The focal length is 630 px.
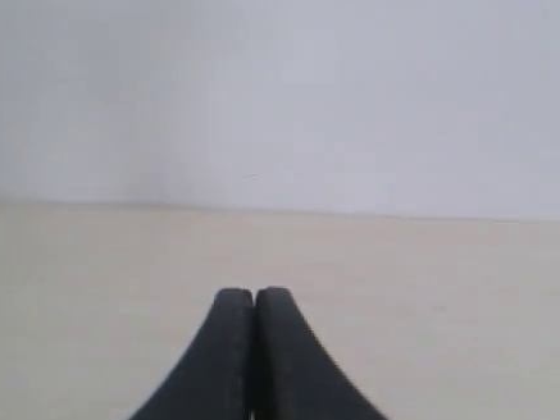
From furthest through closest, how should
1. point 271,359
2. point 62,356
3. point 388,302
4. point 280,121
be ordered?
point 280,121
point 388,302
point 62,356
point 271,359

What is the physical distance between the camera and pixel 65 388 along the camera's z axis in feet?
1.645

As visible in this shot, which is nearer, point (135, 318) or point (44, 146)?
point (135, 318)

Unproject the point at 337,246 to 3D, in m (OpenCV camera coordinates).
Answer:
(0.060, 0.038, 0.671)

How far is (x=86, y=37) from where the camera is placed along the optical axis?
25.27 inches

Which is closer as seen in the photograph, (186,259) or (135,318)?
(135,318)

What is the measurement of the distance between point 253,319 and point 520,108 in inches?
23.75

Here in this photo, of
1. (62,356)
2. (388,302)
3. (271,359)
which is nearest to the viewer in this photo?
(271,359)

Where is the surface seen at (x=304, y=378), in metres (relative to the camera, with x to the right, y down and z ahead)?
(0.003, 0.022, 0.087)

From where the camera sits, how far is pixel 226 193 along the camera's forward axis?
729 mm

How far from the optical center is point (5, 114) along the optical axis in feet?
2.293

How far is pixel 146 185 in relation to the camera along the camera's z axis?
2.403 ft

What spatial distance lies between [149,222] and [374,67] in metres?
0.298

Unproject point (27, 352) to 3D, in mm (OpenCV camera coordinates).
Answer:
(-211, 119, 533)

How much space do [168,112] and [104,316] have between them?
23.2cm

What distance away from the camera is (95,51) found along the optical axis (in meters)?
0.649

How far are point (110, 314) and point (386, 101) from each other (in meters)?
0.341

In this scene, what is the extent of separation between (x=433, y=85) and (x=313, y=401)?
59.3 centimetres

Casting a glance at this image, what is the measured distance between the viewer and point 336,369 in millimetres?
88

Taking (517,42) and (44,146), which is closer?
(517,42)

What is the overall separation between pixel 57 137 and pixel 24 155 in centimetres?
5.0

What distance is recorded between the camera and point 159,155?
71.0cm

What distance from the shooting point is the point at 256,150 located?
0.694 metres
